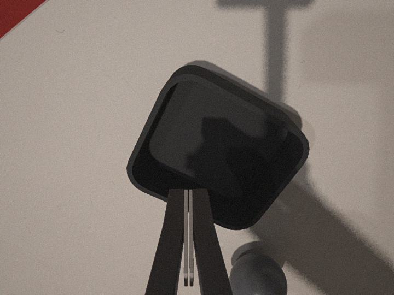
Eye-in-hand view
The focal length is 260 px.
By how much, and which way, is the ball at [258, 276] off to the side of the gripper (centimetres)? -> Looks like 6.1 cm to the right.
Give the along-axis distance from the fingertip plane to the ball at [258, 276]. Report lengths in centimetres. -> 0.6 cm ahead.
